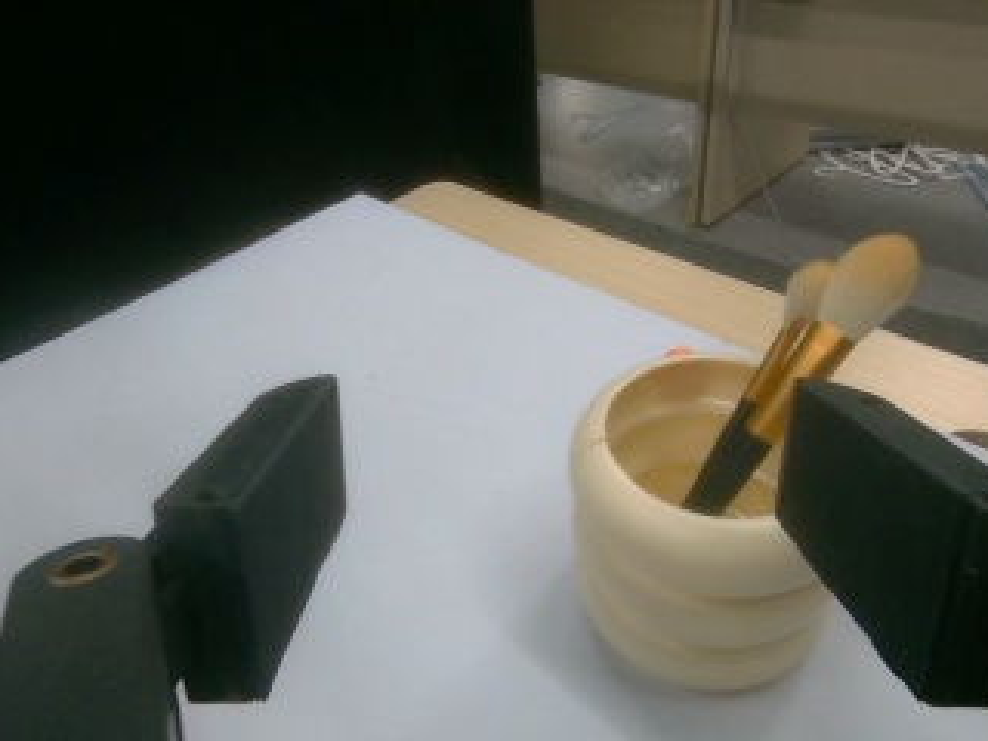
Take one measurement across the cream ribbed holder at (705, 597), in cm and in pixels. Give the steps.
Real size ≈ 12.4 cm
Edges: (629, 373), (736, 686)
Apparent size = √((736 − 629)² + (686 − 373)²) = 331 px
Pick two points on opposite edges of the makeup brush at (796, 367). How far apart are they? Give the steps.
Real size ≈ 11.9 cm
Edges: (689, 493), (906, 240)
Apparent size = √((906 − 689)² + (493 − 240)²) = 333 px
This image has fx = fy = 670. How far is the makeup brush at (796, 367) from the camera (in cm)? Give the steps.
Depth = focal length × real size ÷ apparent size = 670 × 11.9 ÷ 333 = 23.9 cm
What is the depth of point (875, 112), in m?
1.57
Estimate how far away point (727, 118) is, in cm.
175.7
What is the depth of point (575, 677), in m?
0.28
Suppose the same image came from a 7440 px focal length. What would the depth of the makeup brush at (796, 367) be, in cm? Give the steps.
Depth = focal length × real size ÷ apparent size = 7440 × 11.9 ÷ 333 = 265.9 cm
